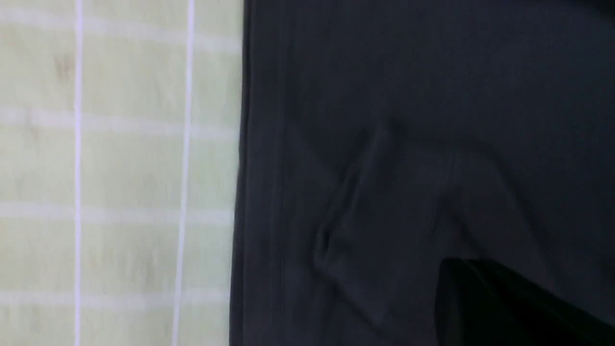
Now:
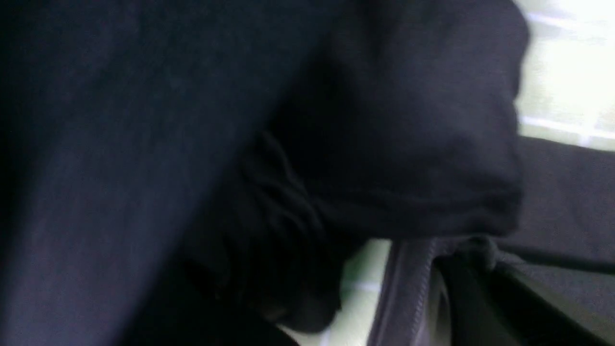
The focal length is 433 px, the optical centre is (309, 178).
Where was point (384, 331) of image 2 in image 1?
out of view
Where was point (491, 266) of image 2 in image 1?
on the gripper
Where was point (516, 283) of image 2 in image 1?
on the gripper
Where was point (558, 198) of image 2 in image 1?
out of view
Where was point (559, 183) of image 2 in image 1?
out of view
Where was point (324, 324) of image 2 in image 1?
out of view
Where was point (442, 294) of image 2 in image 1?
on the gripper
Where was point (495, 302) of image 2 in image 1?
on the gripper
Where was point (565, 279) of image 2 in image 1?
out of view
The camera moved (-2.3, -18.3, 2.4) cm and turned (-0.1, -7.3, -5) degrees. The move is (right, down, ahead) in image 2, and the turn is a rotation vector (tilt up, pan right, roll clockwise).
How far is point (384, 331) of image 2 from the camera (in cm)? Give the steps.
Match in image 1: out of view, so can't triangulate
Depth ~ 18.0 cm
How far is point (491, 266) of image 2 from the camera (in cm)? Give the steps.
Match in image 1: it moves with the camera, so can't triangulate
Depth ~ 10.9 cm
